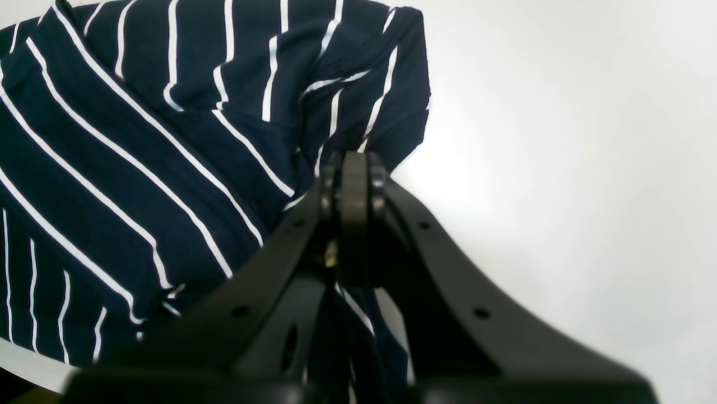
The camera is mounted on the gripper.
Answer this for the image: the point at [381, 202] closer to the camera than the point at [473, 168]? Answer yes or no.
Yes
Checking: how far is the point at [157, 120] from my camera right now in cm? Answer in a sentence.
In this image, the depth of the point at [157, 120] is roughly 15.4 centimetres.
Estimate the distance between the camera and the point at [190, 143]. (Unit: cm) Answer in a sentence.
Relative to the camera, the point at [190, 143] sits at a depth of 15.4 centimetres.
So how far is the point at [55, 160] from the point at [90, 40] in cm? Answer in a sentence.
As the crow flies, the point at [55, 160] to the point at [90, 40] is 6.5 centimetres.
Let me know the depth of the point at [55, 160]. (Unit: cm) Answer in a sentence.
The range from the camera to the point at [55, 160] is 15.7 centimetres.
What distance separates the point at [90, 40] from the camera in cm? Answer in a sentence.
Relative to the camera, the point at [90, 40] sits at a depth of 15.6 centimetres.
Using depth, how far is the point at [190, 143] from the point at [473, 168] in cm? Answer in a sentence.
From the point at [190, 143] to the point at [473, 168] it is 14.7 centimetres.
